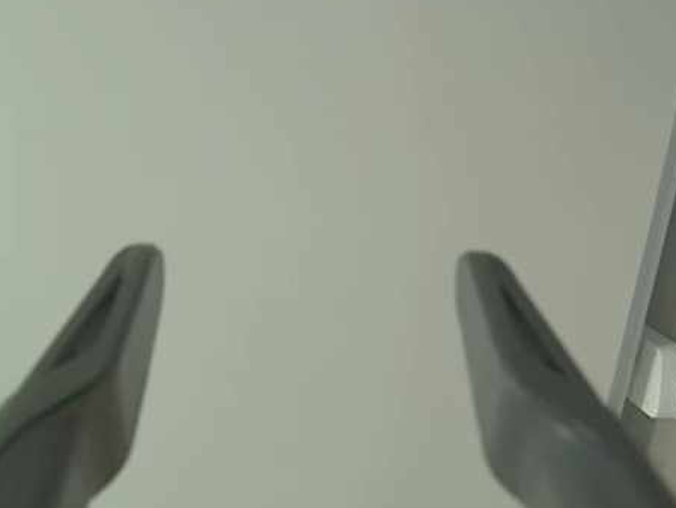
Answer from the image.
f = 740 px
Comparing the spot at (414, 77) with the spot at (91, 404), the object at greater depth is the spot at (414, 77).
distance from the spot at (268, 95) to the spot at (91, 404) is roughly 63.5 cm
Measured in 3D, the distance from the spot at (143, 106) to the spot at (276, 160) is 13.6 cm.
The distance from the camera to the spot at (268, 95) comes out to 69.2 cm.
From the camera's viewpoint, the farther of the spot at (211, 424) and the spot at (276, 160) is the spot at (211, 424).
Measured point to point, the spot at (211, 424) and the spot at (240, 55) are 44.1 cm apart.
